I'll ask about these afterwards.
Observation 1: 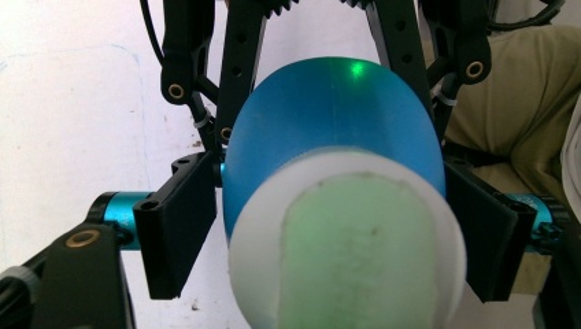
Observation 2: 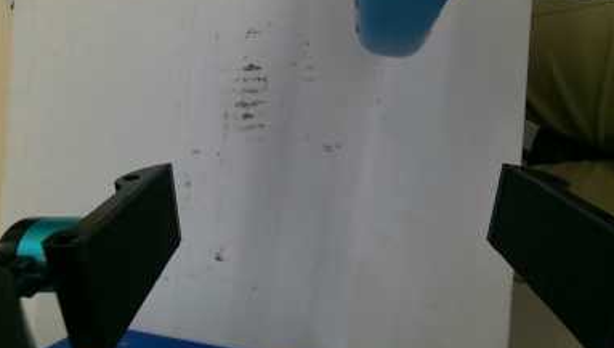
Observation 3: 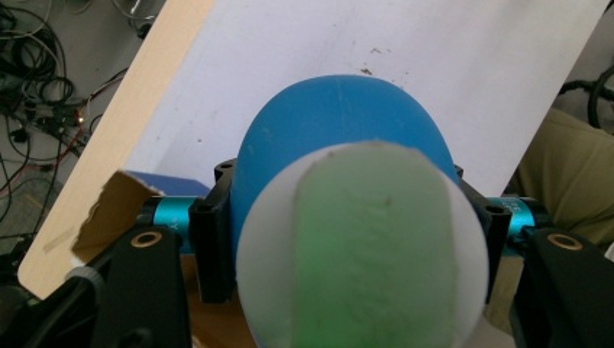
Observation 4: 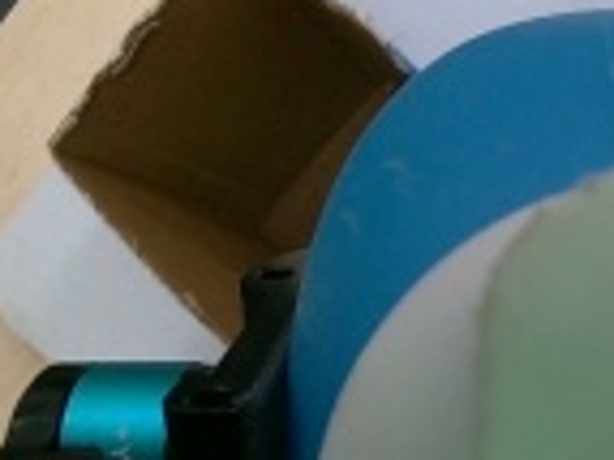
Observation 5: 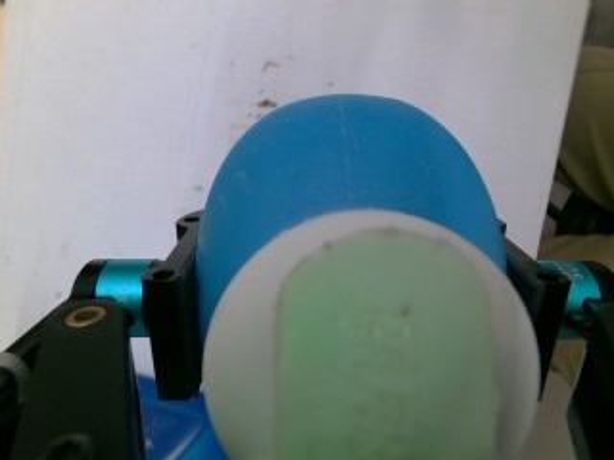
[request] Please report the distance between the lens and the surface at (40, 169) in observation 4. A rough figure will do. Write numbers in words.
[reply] Fifty-four centimetres
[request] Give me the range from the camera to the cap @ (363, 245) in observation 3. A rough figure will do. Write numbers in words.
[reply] Six centimetres
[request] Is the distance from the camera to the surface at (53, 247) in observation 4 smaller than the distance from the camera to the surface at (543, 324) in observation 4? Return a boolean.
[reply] False
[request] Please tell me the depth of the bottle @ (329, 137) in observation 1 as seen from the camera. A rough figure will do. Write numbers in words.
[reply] Six centimetres
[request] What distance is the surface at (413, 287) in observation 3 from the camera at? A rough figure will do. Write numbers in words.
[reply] Six centimetres
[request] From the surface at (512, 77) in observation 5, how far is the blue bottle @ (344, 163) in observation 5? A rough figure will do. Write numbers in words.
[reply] Thirty-two centimetres
